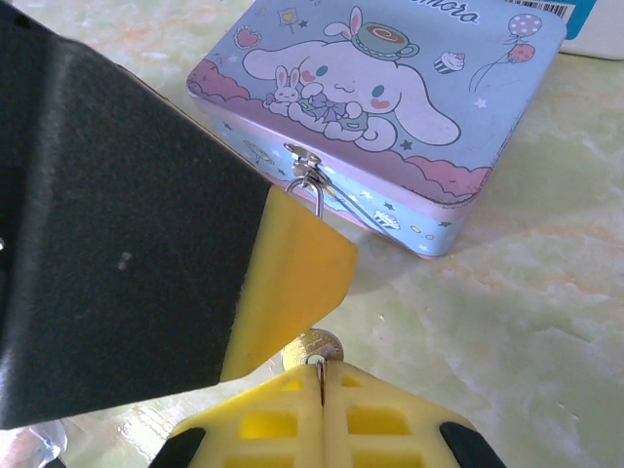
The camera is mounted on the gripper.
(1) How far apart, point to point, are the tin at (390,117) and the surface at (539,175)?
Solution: 12.1 cm
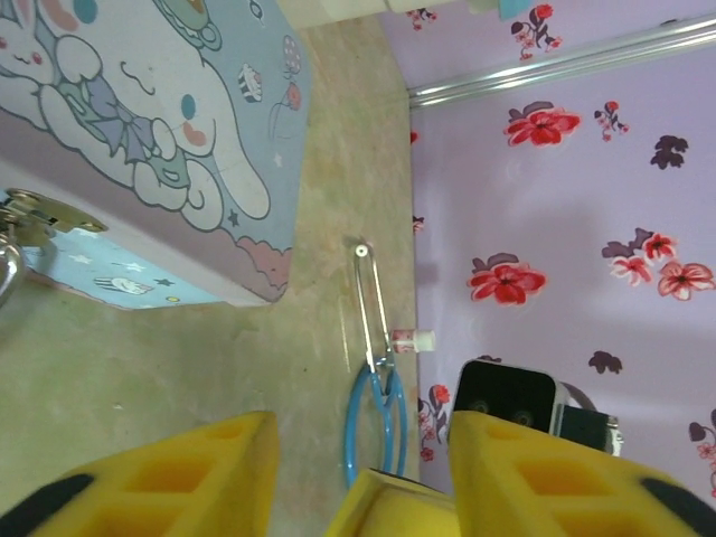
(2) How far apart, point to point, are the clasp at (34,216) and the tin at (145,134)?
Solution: 3.3 cm
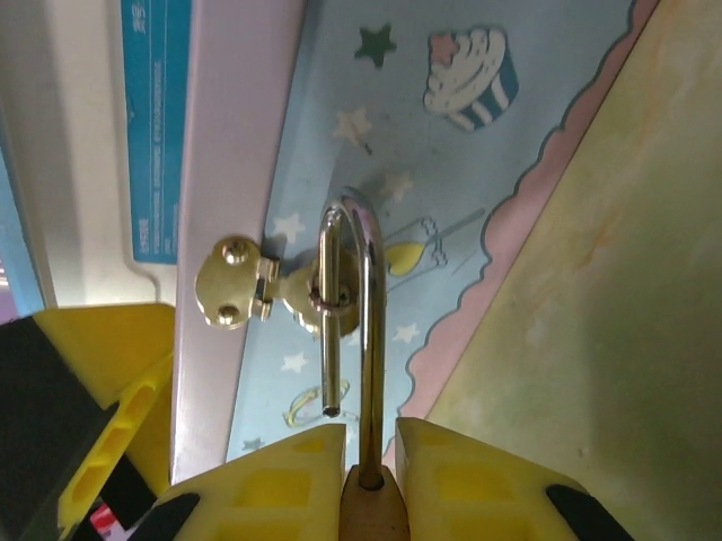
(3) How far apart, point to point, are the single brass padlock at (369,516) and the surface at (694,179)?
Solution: 7.4 cm
